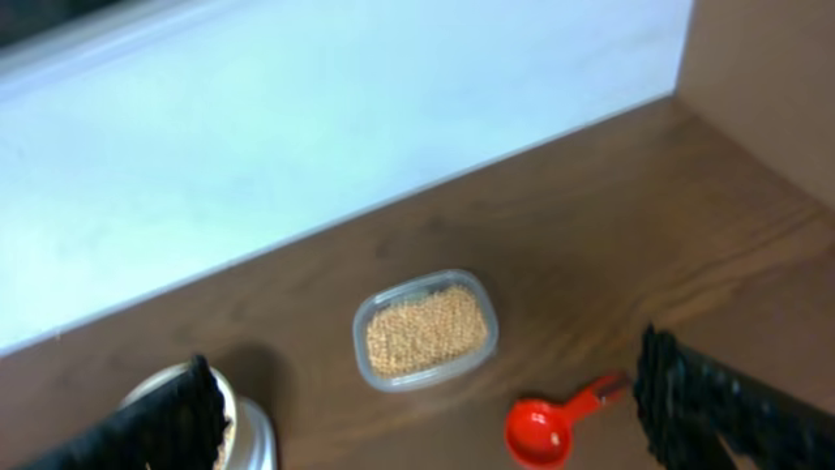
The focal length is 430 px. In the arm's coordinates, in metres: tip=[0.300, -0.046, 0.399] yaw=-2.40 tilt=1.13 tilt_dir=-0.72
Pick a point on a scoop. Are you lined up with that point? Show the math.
Scoop: at (540, 422)
Going straight down, the gripper lands: below the image
Gap right in the image ≈ 0.047 m
Gap up in the image ≈ 0.099 m
Image right, in the arm's axes = (cos(yaw), sin(yaw)) = (cos(-2.40), sin(-2.40)) = (-0.737, -0.675)
Image up, in the arm's axes = (-sin(yaw), cos(yaw)) = (0.675, -0.737)
Move = gap right × image right + gap up × image up = 0.047 × (-0.737, -0.675) + 0.099 × (0.675, -0.737) = (0.032, -0.105) m
New position = tip + move = (0.300, -0.046) + (0.032, -0.105) = (0.332, -0.151) m
Distance to move = √(0.032² + (-0.105)²) = 0.110 m
Lined up (within 0.02 m)? 0.110 ≥ 0.02, so no
